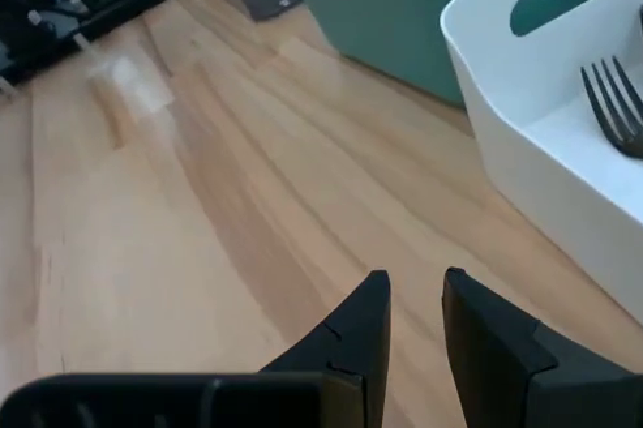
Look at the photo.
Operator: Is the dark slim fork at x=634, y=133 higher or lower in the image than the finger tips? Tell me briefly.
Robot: The dark slim fork at x=634, y=133 is higher in the image.
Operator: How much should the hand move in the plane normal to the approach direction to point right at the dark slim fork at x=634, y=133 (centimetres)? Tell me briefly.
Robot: Move 11cm right and 2cm up.
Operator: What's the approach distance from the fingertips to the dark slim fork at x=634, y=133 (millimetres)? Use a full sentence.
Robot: The along-axis distance from the fingertips to the dark slim fork at x=634, y=133 works out to 98mm.
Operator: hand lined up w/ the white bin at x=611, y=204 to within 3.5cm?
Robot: no
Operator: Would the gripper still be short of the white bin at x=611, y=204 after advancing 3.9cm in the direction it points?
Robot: no
